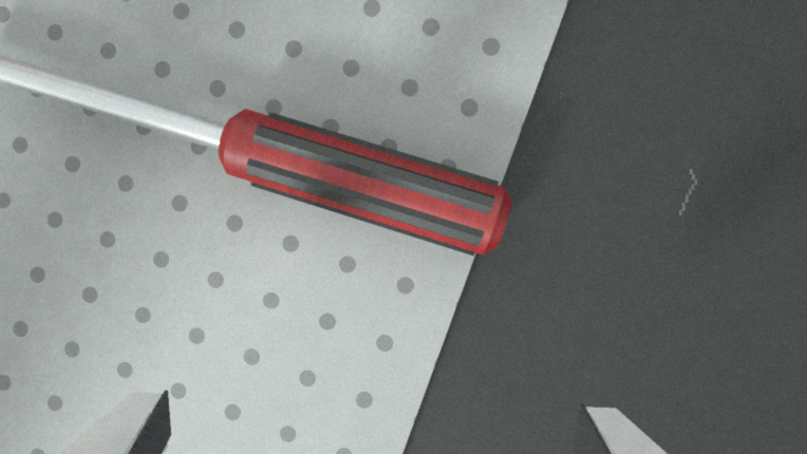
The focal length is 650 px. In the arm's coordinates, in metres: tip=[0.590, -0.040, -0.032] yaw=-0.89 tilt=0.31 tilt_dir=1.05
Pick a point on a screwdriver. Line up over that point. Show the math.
Screwdriver: at (296, 159)
Going straight down, the gripper lands at: (388, 378)
Gap right in the picture ≈ -0.024 m
Gap up in the picture ≈ 0.061 m
Picture right, in the arm's axes = (cos(yaw), sin(yaw)) = (cos(-0.89), sin(-0.89)) = (0.629, -0.777)
Picture up, in the arm's axes = (-sin(yaw), cos(yaw)) = (0.777, 0.629)
Move = gap right × picture right + gap up × picture up = -0.024 × (0.629, -0.777) + 0.061 × (0.777, 0.629) = (0.032, 0.057) m
Goal = tip + move = (0.590, -0.040) + (0.032, 0.057) = (0.622, 0.017) m
Distance to move = √(0.032² + 0.057²) = 0.065 m
Lined up before moving (within 0.02 m)? 0.065 ≥ 0.02, so no
